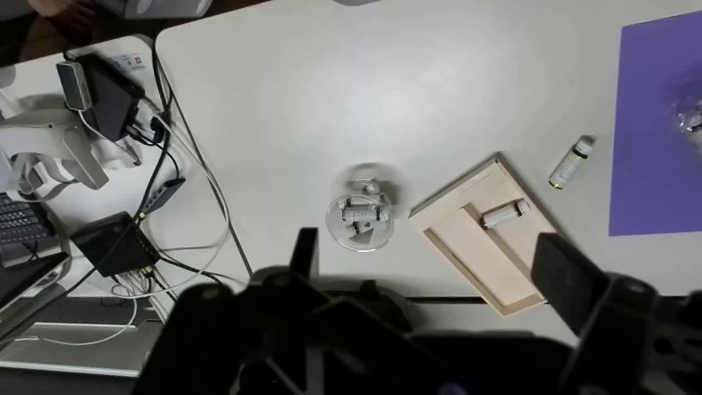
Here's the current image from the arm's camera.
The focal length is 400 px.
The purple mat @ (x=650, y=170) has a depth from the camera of 60.1 cm.
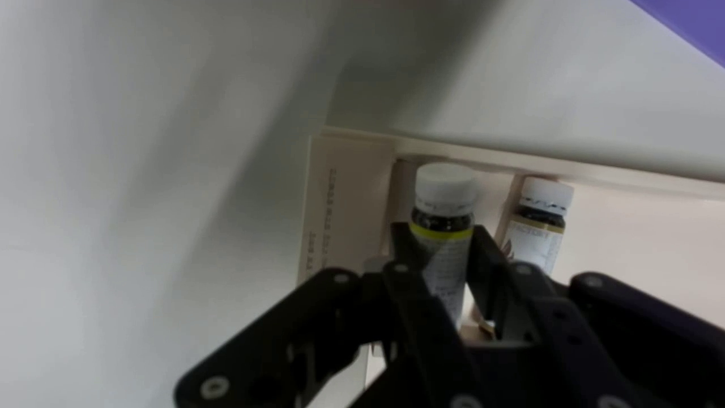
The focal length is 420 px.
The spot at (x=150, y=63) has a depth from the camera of 19.0 cm.
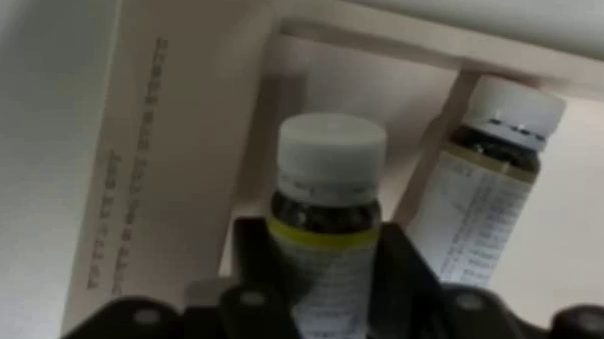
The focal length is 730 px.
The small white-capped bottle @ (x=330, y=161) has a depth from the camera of 15.1 cm.
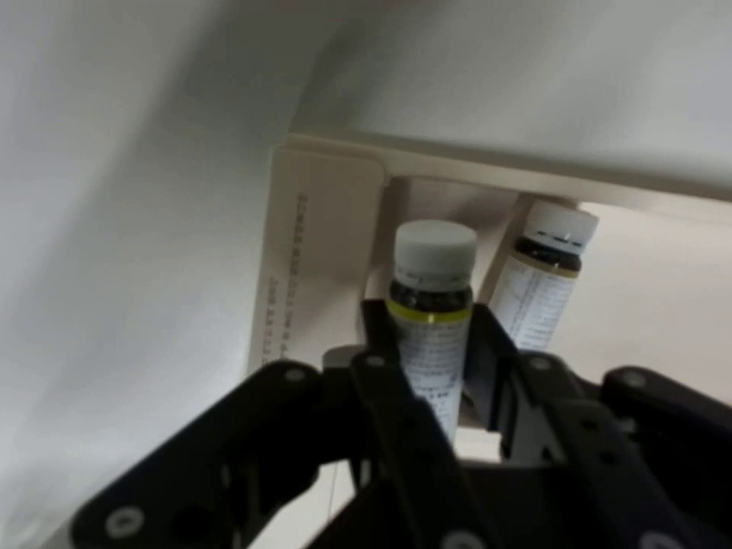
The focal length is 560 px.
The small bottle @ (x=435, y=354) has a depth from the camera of 15.2 cm.
